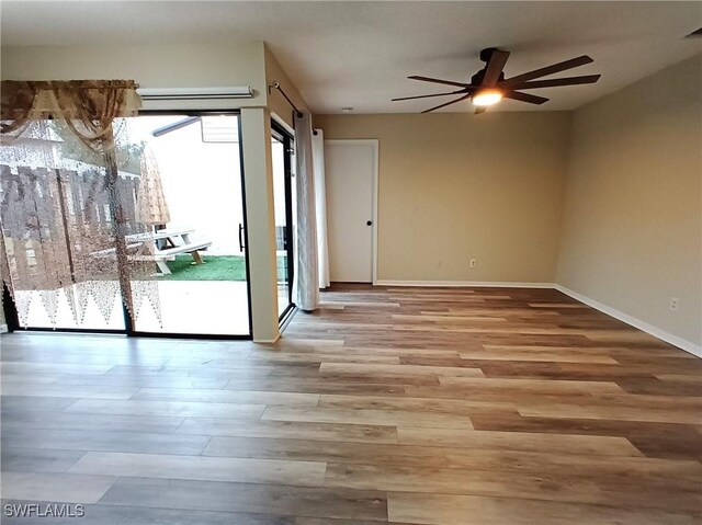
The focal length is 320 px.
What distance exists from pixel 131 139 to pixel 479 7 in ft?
9.05

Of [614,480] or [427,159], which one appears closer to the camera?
[614,480]

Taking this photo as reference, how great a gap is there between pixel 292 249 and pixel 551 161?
153 inches

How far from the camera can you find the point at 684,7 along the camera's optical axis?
2082 mm

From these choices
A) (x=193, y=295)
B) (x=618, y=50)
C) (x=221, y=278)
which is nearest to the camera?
(x=618, y=50)

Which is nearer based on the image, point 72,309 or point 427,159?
point 72,309

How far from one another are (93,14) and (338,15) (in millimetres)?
1659

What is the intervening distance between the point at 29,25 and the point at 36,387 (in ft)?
8.45

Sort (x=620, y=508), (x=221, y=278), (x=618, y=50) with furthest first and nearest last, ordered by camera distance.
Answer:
(x=221, y=278) → (x=618, y=50) → (x=620, y=508)

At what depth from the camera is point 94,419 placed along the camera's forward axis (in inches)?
74.9

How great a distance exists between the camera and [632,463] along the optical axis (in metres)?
1.57

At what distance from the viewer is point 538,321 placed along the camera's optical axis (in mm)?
3482

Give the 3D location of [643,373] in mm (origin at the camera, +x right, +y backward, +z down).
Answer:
(2235, -2424, 847)

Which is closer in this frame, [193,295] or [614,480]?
[614,480]

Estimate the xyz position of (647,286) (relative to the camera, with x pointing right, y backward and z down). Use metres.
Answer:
(3.02, -3.23, 0.25)

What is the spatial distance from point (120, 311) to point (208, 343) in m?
0.95

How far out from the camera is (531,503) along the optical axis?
4.46ft

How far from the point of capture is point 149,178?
8.79 ft

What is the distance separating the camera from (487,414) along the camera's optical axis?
6.35 feet

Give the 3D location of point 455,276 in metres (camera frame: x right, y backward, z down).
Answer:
(1.63, -4.95, 0.22)

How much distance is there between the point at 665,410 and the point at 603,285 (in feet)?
7.38

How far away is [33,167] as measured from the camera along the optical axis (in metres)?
2.56

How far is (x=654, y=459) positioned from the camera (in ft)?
5.22
